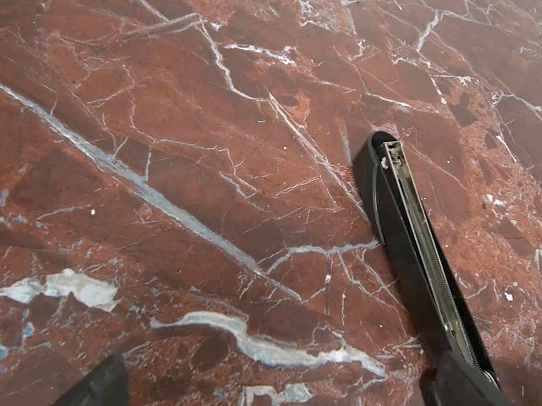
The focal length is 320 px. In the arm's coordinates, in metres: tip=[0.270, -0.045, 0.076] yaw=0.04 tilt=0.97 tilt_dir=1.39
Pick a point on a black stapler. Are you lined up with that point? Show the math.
Black stapler: pixel (408, 224)
Where the gripper would land if lowered straight down: (236, 370)
Error right in the picture ≈ 0.093 m
Error up in the picture ≈ 0.070 m
Picture right, in the arm's axes = (cos(yaw), sin(yaw)) = (cos(0.04), sin(0.04)) = (0.999, 0.040)
Picture up, in the arm's axes = (-sin(yaw), cos(yaw)) = (-0.040, 0.999)
Move = error right * picture right + error up * picture up = 0.093 * (0.999, 0.040) + 0.070 * (-0.040, 0.999) = (0.090, 0.074) m
New position = tip + move = (0.270, -0.045) + (0.090, 0.074) = (0.360, 0.029) m
Distance to move = sqrt(0.090^2 + 0.074^2) = 0.117 m
Lined up (within 0.02 m)? 0.117 >= 0.02, so no
